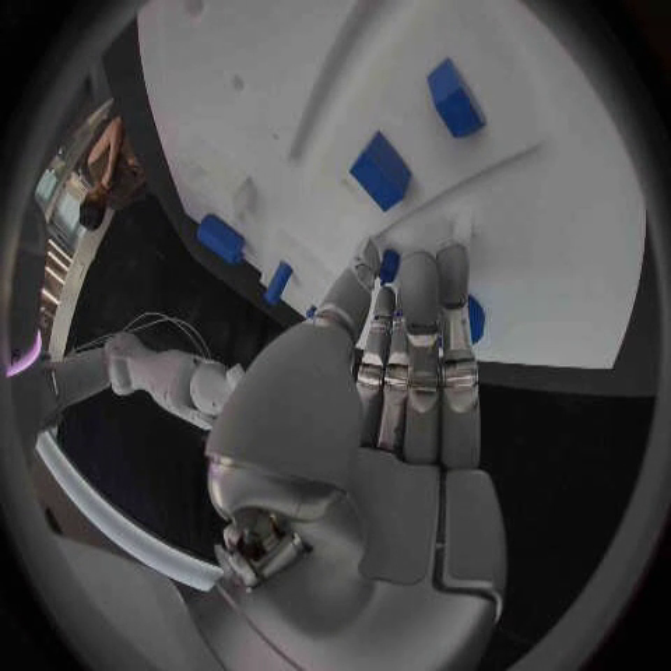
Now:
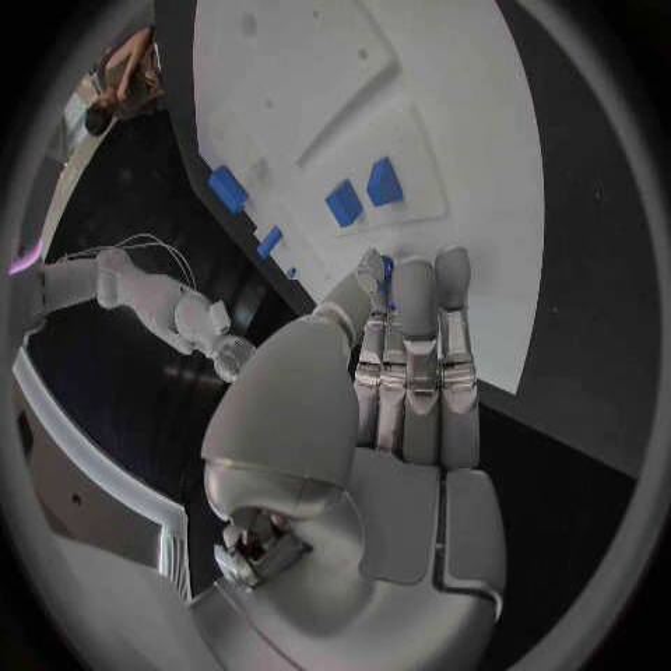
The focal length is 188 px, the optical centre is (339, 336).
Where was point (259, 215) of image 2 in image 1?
[260, 258]
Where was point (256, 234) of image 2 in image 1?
[262, 280]
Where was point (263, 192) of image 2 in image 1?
[258, 224]
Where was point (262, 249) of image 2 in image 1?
[270, 295]
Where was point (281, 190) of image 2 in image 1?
[279, 210]
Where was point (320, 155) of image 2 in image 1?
[324, 124]
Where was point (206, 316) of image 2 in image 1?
[224, 384]
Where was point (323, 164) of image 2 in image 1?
[331, 132]
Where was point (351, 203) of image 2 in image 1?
[392, 166]
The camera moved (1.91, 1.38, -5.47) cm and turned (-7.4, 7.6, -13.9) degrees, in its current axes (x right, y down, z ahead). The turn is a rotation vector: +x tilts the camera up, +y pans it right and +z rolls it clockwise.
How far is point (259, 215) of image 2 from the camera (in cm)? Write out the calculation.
Match in image 1: (260, 258)
Lens distortion: too large to triangulate
Depth ≈ 26.0 cm
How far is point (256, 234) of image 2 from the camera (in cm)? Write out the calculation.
Match in image 1: (262, 280)
Lens distortion: too large to triangulate
Depth ≈ 30.2 cm
